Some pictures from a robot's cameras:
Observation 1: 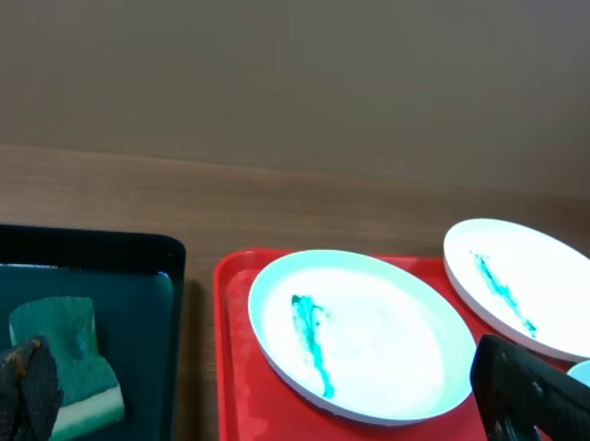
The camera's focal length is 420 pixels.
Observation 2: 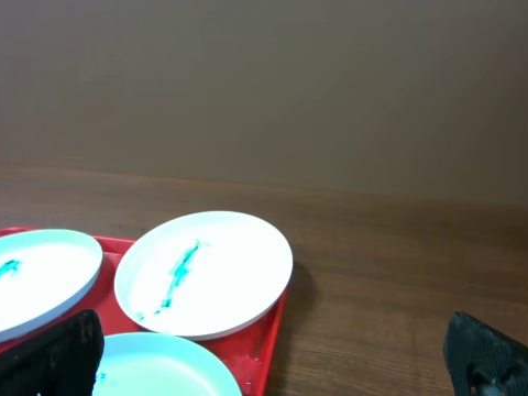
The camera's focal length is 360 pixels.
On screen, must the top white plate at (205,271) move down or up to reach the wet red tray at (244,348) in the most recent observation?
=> down
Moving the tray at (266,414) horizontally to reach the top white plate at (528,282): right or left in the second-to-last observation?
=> right
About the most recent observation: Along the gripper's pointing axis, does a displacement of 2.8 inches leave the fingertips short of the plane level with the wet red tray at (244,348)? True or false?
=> true
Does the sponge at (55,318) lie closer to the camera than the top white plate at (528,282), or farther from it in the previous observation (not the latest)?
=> closer
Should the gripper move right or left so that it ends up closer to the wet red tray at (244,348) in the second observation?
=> left
